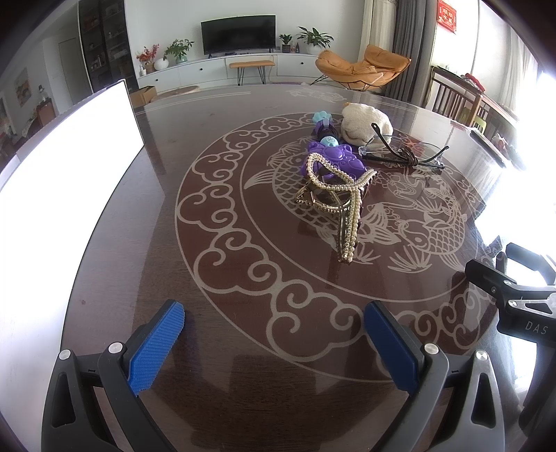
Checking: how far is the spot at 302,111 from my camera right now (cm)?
27.9 cm
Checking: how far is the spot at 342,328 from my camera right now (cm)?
10.8 cm
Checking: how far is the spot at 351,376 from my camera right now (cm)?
9.2 cm
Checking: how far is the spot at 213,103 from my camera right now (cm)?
31.3 cm
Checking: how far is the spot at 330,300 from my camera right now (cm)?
11.8 cm
